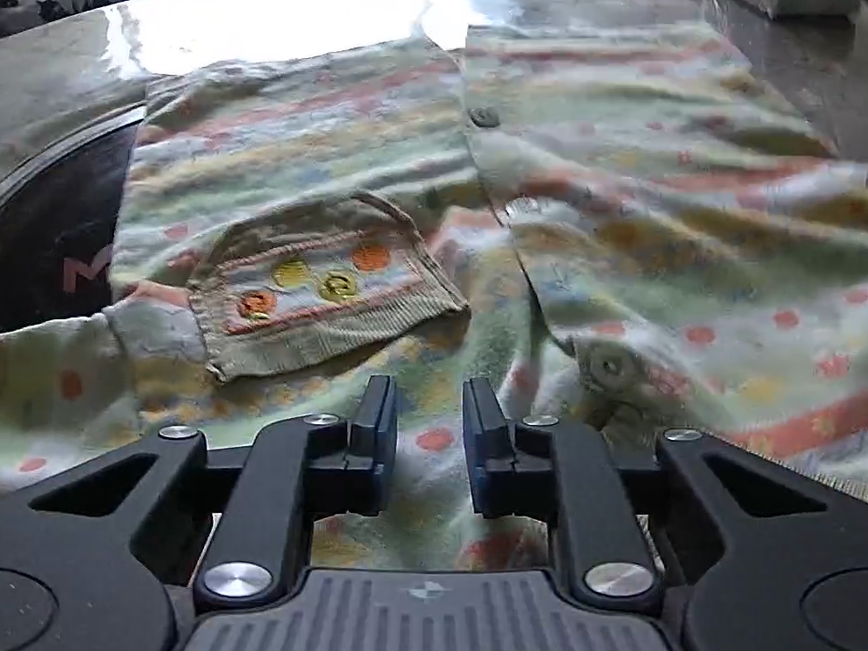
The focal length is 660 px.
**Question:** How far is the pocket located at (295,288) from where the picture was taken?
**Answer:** 0.215 m

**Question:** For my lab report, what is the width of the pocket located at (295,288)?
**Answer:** 0.082 m

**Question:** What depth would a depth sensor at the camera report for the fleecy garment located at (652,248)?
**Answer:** 0.218 m

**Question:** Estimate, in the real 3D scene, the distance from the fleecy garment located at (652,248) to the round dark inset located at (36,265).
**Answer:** 0.238 m

